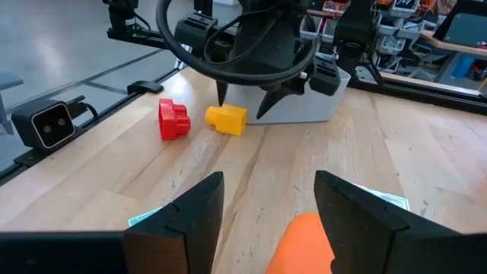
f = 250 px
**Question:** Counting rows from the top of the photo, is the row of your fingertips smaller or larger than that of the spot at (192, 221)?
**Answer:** The row number is smaller for the fingertips.

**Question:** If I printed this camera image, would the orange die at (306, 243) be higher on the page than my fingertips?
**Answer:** No.

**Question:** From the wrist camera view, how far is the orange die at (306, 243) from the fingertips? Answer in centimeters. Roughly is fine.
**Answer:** I estimate 6 cm.

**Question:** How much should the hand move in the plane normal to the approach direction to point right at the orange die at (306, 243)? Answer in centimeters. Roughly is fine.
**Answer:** Shift 3 cm to the right and 5 cm down.

